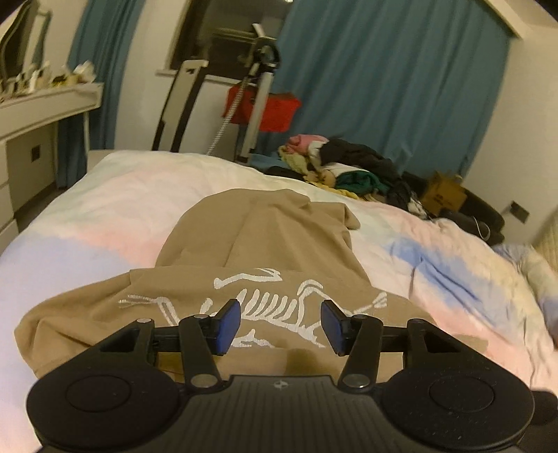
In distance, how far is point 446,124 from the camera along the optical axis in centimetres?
152.2

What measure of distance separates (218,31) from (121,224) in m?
1.696

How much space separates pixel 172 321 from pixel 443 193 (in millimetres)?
1879

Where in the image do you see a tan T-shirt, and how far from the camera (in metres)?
(265, 244), 0.369 metres

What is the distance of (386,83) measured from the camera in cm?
137.2

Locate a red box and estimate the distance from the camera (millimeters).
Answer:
(276, 112), 1142 millimeters

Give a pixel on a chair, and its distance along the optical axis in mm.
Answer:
(181, 105), 981 mm

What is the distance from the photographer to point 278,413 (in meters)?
0.050

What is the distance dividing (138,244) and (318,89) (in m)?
1.496

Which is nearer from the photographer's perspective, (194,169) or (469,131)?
(194,169)

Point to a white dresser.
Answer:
(35, 115)

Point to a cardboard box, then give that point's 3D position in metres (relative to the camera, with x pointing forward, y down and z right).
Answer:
[443,195], at (1.555, -0.320, 1.149)

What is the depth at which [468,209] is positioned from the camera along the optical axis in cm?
151.0

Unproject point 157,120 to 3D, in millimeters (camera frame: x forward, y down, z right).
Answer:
(1441, -800, -814)

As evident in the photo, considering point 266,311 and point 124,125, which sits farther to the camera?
point 124,125

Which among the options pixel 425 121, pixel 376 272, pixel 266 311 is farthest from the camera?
pixel 425 121

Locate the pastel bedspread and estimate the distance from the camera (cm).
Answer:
(115,209), 32.6 cm

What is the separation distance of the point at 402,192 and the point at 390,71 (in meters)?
0.836

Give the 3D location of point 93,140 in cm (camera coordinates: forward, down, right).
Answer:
(130.0, -67.4, -125.7)

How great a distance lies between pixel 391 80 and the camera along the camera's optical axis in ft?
4.453

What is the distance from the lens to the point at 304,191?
0.637m

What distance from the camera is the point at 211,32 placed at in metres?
1.271

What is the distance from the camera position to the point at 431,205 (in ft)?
5.325
